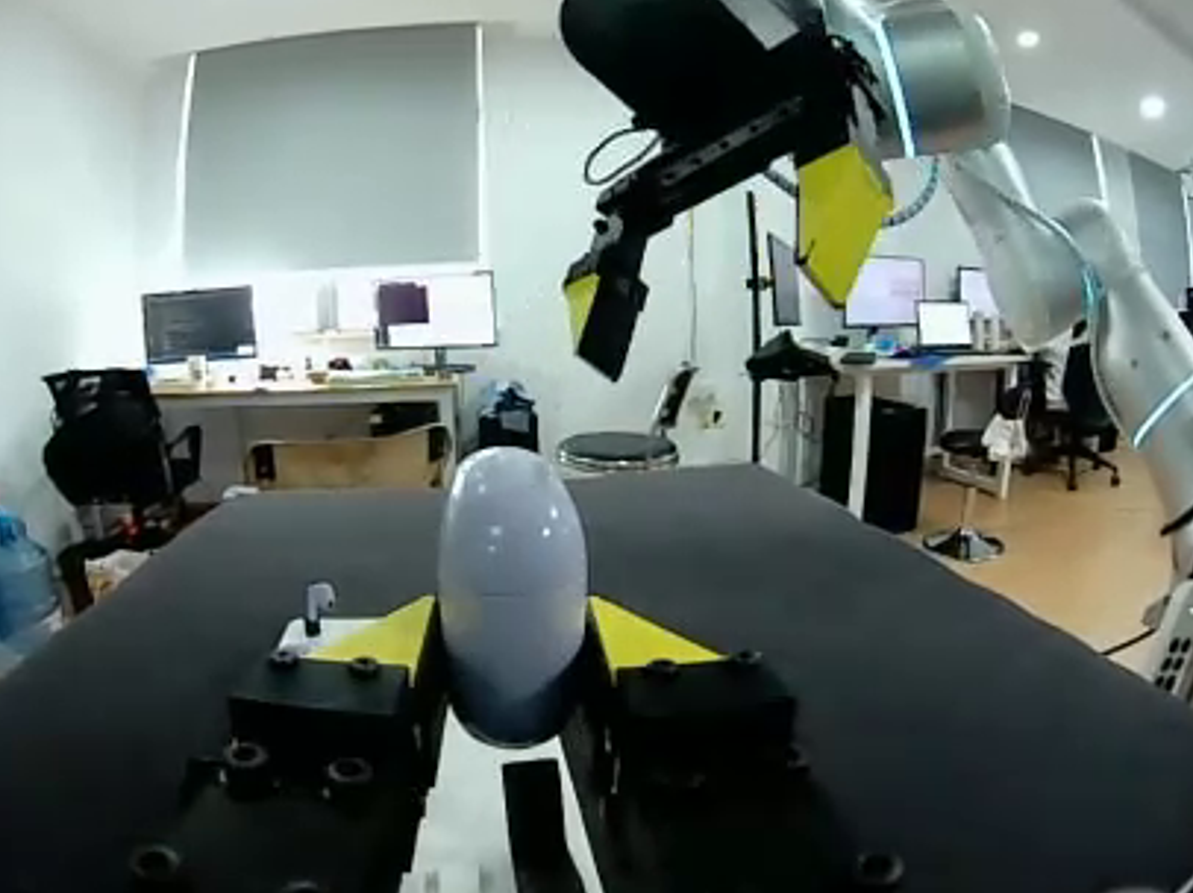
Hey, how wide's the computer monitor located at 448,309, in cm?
30.2
